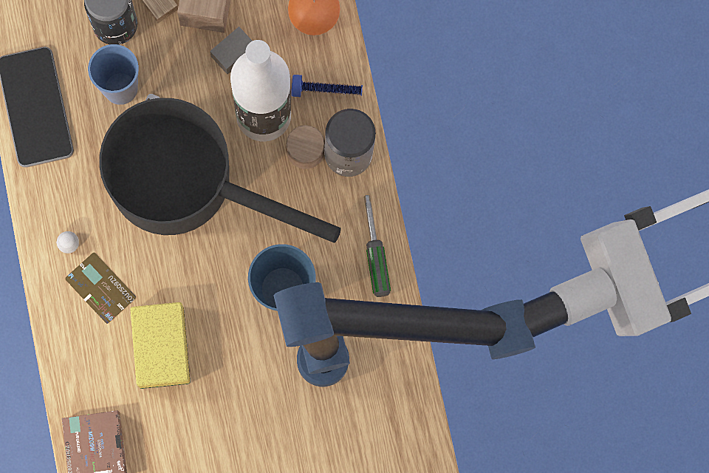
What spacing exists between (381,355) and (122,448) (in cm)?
36.5

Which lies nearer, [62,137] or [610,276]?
[610,276]

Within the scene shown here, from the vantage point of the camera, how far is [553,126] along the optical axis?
134.45 inches

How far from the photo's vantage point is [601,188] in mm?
3395

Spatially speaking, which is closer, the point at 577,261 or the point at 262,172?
the point at 262,172

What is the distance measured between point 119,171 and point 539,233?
1139 millimetres

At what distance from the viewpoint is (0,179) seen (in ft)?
11.049

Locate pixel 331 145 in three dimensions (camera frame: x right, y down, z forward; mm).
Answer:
(-29, -118, 2351)

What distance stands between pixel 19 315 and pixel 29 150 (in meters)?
0.922

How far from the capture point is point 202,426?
239.9 centimetres

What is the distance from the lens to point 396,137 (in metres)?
3.403

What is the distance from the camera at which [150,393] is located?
240.5 cm

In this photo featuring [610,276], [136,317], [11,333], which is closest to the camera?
[610,276]

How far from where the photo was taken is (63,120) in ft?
8.082

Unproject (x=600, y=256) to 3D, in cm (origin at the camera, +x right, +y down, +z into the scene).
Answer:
(29.0, 2.3, 212.9)

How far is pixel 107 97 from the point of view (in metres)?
2.445

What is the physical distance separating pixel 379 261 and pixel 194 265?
251 mm

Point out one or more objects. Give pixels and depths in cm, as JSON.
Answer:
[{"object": "cylinder", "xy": [305, 147], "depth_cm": 243.1}, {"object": "ball", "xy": [67, 242], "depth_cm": 241.0}]
